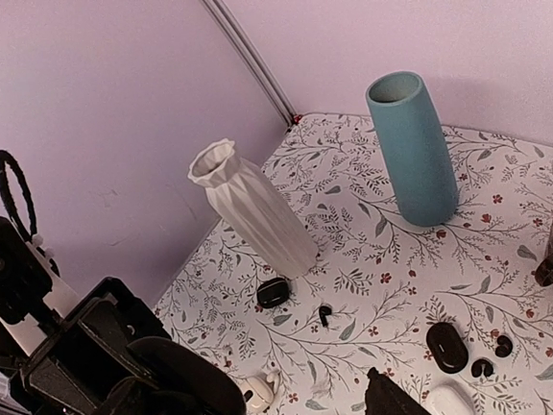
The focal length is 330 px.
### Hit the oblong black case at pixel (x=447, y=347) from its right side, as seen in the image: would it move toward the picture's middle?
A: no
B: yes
B

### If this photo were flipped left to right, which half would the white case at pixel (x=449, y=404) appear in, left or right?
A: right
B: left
B

